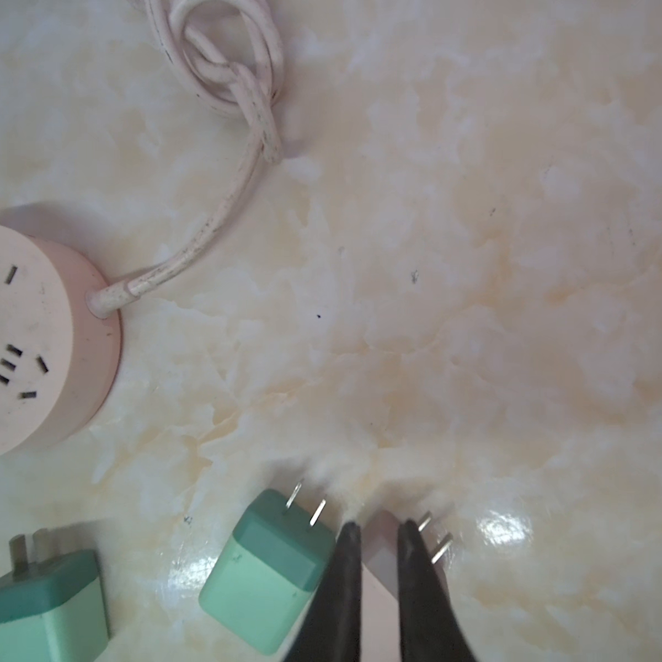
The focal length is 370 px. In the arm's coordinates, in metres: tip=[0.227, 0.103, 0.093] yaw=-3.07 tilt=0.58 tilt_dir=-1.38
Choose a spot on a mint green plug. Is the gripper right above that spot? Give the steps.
Mint green plug: pixel (39, 619)
Where the gripper would land: (391, 466)
Error right in the picture ≈ -0.147 m
Error up in the picture ≈ -0.057 m
Picture right, in the arm's axes = (cos(yaw), sin(yaw)) = (cos(-3.07), sin(-3.07)) = (-0.997, -0.072)
Picture up, in the arm's axes = (-sin(yaw), cos(yaw)) = (0.072, -0.997)
Move = error right × picture right + error up × picture up = -0.147 × (-0.997, -0.072) + (-0.057) × (0.072, -0.997) = (0.142, 0.067) m
New position = tip + move = (0.227, 0.103) + (0.142, 0.067) = (0.369, 0.170) m
Distance to move = √(0.142² + 0.067²) = 0.157 m
Lined up (within 0.02 m)? 0.157 ≥ 0.02, so no
